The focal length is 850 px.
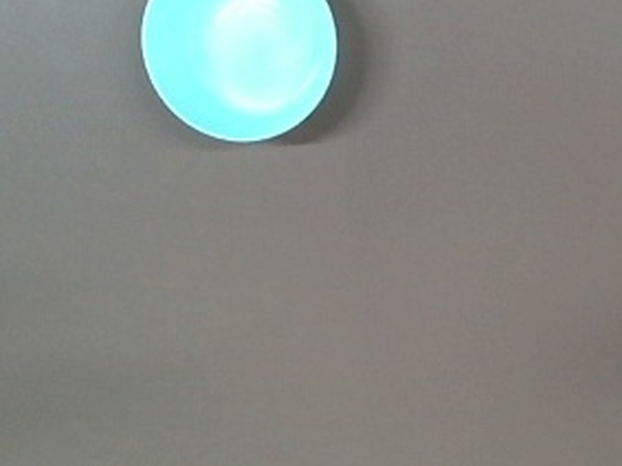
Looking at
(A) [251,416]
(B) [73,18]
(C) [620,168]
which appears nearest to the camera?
(C) [620,168]

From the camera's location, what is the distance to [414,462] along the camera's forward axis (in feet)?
2.017

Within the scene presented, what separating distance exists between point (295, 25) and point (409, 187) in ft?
0.425

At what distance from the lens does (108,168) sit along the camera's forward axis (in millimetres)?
608

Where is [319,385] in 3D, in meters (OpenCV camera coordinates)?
(0.008, 0.108, 0.615)

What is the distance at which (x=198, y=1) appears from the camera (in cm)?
55.4

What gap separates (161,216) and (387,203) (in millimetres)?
156

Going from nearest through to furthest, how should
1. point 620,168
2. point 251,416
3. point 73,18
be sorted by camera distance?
point 620,168, point 73,18, point 251,416

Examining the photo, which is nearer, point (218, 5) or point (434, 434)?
point (218, 5)

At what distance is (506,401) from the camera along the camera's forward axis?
591 mm

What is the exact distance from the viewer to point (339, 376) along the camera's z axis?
611 mm

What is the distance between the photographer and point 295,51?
561 millimetres

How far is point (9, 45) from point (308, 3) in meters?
0.205

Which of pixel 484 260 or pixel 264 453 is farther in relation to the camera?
pixel 264 453

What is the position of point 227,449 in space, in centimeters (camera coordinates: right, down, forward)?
(-5.8, 15.6, 64.0)

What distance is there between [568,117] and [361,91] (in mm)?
137

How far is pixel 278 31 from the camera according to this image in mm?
561

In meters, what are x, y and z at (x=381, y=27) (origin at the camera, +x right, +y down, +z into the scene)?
(0.046, -0.134, 0.551)

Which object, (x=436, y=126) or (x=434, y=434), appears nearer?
(x=436, y=126)

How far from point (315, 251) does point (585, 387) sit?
0.212 m

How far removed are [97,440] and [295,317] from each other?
17.7 centimetres

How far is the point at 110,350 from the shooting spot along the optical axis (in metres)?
0.639

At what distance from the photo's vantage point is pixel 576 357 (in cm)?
57.4
